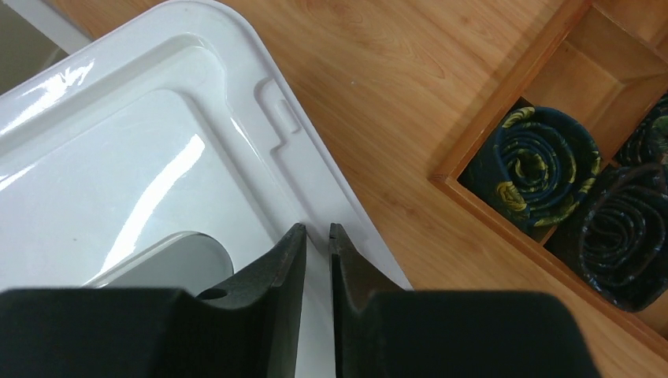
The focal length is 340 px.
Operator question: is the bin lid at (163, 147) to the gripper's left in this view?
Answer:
Yes.
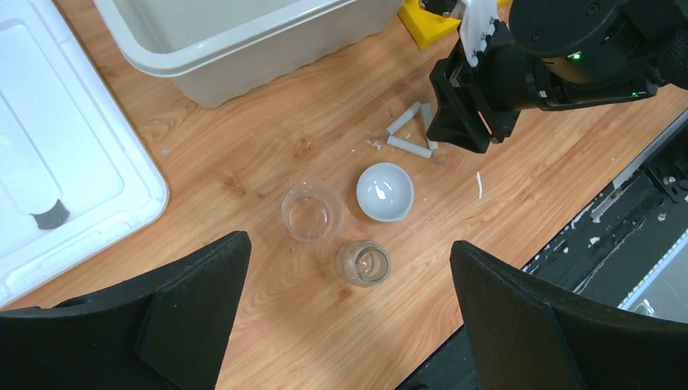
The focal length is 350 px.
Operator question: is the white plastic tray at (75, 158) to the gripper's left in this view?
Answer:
Yes.
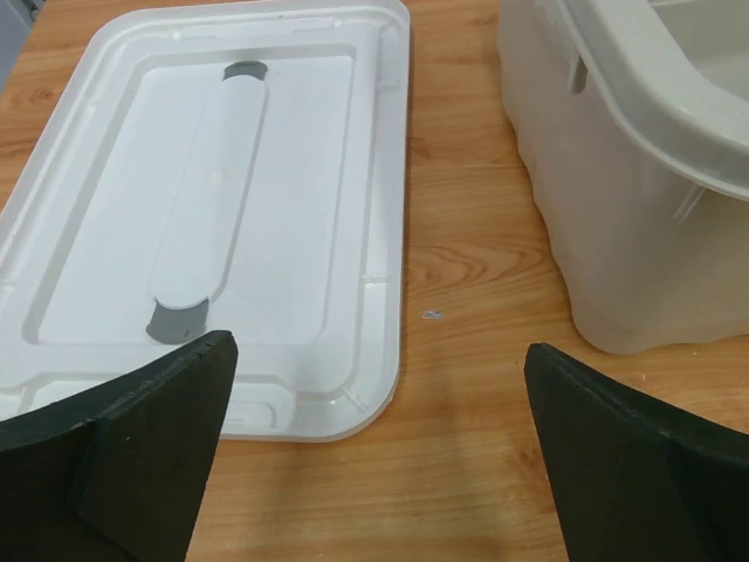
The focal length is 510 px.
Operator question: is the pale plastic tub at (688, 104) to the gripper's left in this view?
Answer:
No.
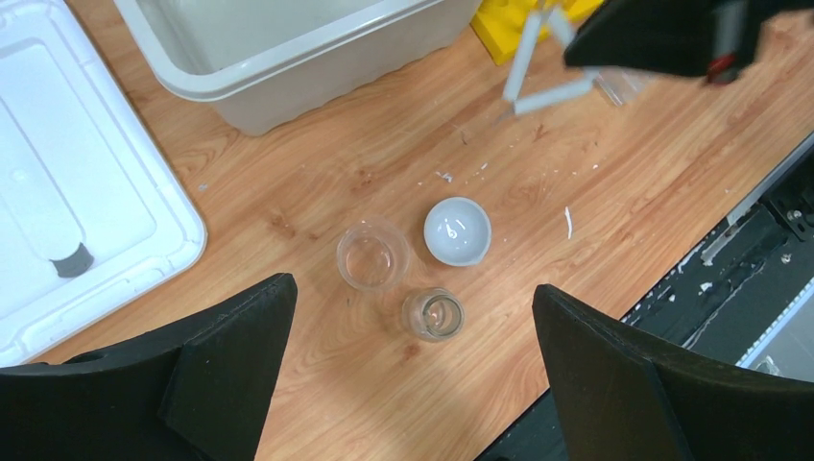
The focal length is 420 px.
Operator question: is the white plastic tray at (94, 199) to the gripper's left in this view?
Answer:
Yes.
